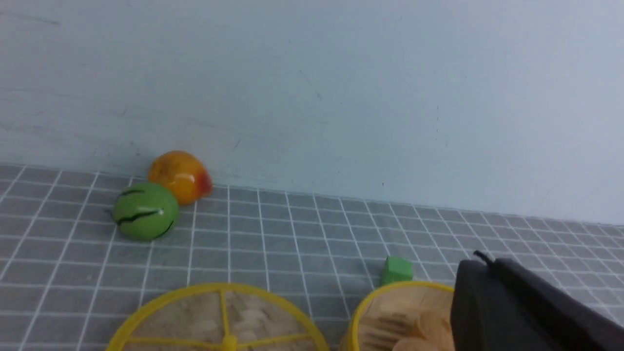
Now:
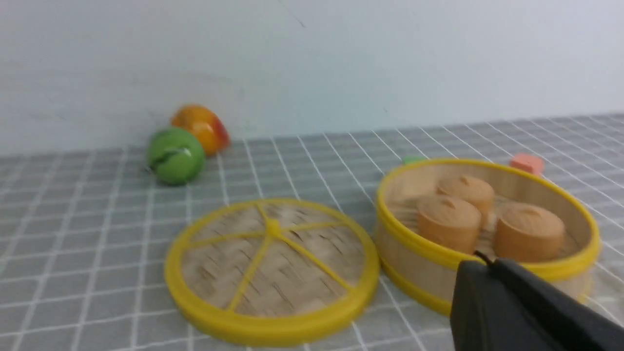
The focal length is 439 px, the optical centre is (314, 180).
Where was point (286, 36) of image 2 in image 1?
[294, 93]
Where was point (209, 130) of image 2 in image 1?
[192, 181]
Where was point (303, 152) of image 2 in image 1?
[286, 216]
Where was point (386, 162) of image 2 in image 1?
[370, 246]
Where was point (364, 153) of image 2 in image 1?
[349, 230]
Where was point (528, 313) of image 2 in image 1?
on the gripper
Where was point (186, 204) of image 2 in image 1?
[145, 270]
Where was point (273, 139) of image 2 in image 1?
[258, 192]
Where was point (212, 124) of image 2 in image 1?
[196, 175]
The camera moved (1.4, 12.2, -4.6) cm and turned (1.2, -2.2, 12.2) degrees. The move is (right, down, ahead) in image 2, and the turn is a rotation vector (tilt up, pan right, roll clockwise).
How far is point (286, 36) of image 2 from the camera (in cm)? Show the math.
Same point in image 1: (294, 93)
Lens distortion: small
Without the rotation = (294, 93) rotated by (-1.2, 2.2, -12.2) degrees = (294, 107)
Shift in y = 107 - 36 = 71 px
Pixels from centre = 107 - 180 = -73 px
Depth = (focal length · move down - pixels from centre · move ahead) / shift = (439 · 12.2 - (-73) · (-4.6)) / 71 = (5355.8 - 335.8) / 71 = 5020 / 71 = 70.7 cm
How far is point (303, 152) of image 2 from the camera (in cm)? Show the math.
Same point in image 1: (286, 216)
Lens distortion: small
Without the rotation = (286, 216) rotated by (-1.2, 2.2, -12.2) degrees = (312, 228)
Shift in y = 228 - 152 = 76 px
Pixels from centre = 228 - 180 = 48 px
Depth = (focal length · move down - pixels from centre · move ahead) / shift = (439 · 12.2 - 48 · (-4.6)) / 76 = (5355.8 - (-220.8)) / 76 = 5576.6 / 76 = 73.4 cm
